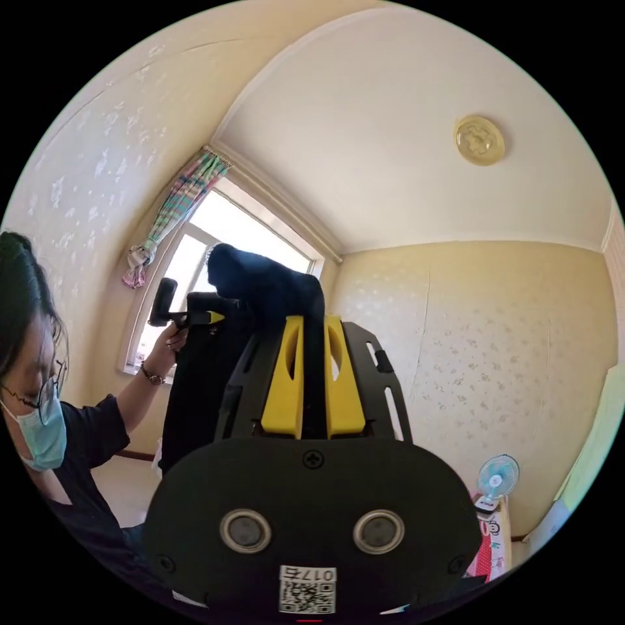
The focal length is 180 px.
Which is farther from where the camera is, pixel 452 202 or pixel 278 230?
pixel 278 230

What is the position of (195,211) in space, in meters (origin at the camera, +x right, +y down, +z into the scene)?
(-1.124, -1.055, 1.410)

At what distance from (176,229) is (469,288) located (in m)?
2.766

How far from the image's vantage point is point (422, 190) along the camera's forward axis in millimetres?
1260

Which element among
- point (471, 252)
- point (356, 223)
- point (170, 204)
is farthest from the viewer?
point (356, 223)

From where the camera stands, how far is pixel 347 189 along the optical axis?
1.589 meters

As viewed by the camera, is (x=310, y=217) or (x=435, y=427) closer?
(x=435, y=427)

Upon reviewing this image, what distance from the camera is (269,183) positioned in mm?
1659

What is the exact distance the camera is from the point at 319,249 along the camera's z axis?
2.376 m

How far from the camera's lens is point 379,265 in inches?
88.30

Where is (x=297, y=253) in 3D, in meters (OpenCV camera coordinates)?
(-0.183, -0.910, 2.431)

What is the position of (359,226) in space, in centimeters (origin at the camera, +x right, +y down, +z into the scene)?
(60.4, -115.5, 207.8)

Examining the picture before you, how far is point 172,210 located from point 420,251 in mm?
2538

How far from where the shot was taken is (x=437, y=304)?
1627 mm

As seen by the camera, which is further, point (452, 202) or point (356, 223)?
point (356, 223)

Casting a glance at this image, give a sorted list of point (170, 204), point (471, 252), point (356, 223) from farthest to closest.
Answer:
point (356, 223) → point (471, 252) → point (170, 204)

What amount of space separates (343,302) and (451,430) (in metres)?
1.916

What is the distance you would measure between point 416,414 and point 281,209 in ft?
8.294

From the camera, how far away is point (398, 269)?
6.694 feet

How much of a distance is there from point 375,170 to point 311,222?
104.6 centimetres

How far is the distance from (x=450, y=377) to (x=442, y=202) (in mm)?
1644

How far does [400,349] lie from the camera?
1.751 metres

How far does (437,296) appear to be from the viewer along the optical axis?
1.640 meters
